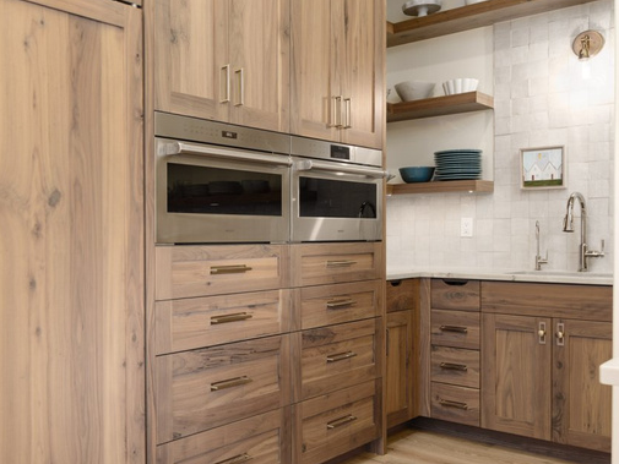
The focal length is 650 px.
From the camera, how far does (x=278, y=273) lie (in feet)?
8.47

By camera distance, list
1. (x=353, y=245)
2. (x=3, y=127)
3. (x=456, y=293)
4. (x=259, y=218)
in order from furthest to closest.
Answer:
(x=456, y=293)
(x=353, y=245)
(x=259, y=218)
(x=3, y=127)

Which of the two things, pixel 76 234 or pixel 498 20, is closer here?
pixel 76 234

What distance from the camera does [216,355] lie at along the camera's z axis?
2280mm

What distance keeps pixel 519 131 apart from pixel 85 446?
10.1 ft

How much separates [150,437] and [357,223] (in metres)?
1.48

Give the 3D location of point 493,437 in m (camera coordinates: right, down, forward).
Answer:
(0.92, 1.07, 3.61)

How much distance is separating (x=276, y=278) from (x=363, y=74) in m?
1.17

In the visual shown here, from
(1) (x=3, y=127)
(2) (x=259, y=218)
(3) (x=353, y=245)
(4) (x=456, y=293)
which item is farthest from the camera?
(4) (x=456, y=293)

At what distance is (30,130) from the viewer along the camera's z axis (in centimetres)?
164

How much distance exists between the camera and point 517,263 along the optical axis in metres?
3.97

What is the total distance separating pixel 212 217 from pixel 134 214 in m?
0.37

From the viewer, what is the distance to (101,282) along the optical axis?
1851 mm

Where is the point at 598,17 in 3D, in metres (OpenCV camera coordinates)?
(1.50, -1.14, 3.83)

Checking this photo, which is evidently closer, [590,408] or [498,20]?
[590,408]

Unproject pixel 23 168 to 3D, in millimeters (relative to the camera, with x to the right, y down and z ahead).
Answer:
(-758, -171, 1620)

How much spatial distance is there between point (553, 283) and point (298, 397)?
1.41 m

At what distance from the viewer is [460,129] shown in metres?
4.18

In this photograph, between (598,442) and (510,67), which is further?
(510,67)

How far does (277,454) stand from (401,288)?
1.29m

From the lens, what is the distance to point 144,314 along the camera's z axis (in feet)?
6.55

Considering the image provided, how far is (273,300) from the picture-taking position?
2.56 meters

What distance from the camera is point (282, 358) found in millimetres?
2616
